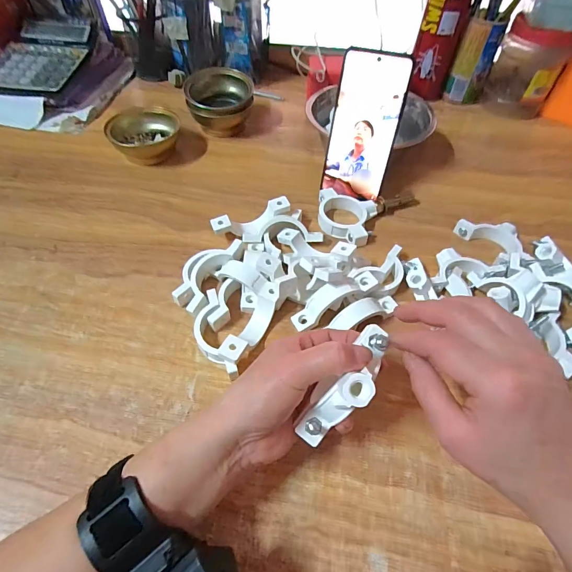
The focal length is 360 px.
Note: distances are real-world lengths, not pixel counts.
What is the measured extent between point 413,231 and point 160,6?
0.543 meters

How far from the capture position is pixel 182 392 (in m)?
0.303

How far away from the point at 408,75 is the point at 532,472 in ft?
1.231

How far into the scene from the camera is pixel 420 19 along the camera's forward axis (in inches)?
22.67

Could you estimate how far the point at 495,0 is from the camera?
544 mm

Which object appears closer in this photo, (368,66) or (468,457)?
(468,457)

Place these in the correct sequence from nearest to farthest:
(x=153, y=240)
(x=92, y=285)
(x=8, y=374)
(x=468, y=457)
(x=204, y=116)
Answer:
1. (x=468, y=457)
2. (x=8, y=374)
3. (x=92, y=285)
4. (x=153, y=240)
5. (x=204, y=116)

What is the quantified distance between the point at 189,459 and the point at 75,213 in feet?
1.163

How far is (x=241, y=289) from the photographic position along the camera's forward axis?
1.175 feet

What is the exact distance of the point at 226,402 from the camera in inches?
8.59

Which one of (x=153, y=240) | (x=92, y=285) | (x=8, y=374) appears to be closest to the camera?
(x=8, y=374)

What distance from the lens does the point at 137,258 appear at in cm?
39.4

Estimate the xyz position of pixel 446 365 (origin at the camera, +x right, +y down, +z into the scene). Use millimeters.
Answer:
(87, 43, 195)

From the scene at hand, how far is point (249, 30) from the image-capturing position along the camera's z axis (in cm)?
57.9

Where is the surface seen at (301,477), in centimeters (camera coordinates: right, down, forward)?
(1.2, 14.3, 26.8)

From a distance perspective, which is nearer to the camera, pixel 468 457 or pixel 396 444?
pixel 468 457

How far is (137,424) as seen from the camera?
0.947 feet

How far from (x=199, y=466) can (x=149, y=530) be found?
0.040 m

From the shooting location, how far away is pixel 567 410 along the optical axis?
7.02 inches

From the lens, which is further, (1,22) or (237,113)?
(1,22)

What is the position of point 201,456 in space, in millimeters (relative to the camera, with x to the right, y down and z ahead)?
(-48, 98, 206)

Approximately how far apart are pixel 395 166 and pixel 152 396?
1.405 feet

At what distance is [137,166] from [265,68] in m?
0.322
